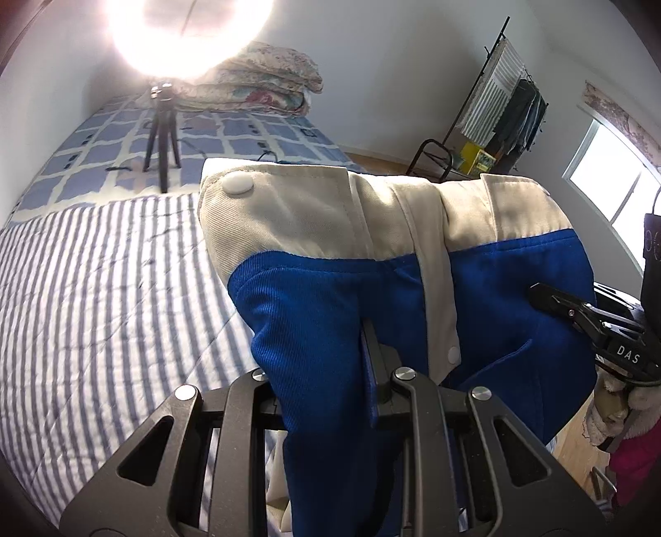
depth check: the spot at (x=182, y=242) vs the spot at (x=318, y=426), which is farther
The spot at (x=182, y=242).

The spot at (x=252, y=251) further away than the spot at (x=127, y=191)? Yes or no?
No.

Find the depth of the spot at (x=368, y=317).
11.6 cm.

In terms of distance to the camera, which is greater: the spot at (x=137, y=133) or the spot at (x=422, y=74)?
The spot at (x=422, y=74).

